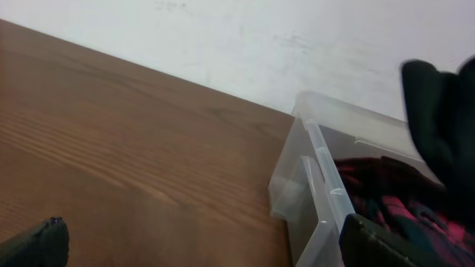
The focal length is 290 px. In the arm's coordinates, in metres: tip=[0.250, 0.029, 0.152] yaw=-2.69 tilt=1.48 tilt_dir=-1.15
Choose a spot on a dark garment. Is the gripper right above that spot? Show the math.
Dark garment: at (406, 203)
Spot straight below the gripper: below the picture
Error right in the picture ≈ 0.217 m
Error up in the picture ≈ 0.122 m
Picture right, in the arm's axes = (cos(yaw), sin(yaw)) = (cos(-2.69), sin(-2.69)) = (-0.900, -0.436)
Picture up, in the arm's axes = (-sin(yaw), cos(yaw)) = (0.436, -0.900)
Move = error right × picture right + error up × picture up = 0.217 × (-0.900, -0.436) + 0.122 × (0.436, -0.900) = (-0.142, -0.204) m
New position = tip + move = (0.250, 0.029) + (-0.142, -0.204) = (0.108, -0.175) m
Distance to move = √((-0.142)² + (-0.204)²) = 0.249 m
Lined up (within 0.02 m)? 0.249 ≥ 0.02, so no
